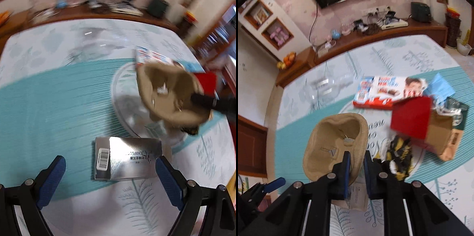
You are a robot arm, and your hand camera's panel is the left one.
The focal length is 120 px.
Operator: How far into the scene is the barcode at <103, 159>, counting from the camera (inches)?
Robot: The camera is 6.3 in from the barcode at <103, 159>.
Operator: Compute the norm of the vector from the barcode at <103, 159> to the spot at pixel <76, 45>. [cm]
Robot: Roughly 23.5 cm.
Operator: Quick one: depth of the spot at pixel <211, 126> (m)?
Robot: Around 0.262 m.
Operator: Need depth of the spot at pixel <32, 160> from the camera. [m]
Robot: Around 0.136 m.
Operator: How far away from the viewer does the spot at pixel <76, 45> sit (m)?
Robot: Looks like 0.224 m.
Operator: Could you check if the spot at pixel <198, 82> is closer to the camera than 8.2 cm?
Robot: No
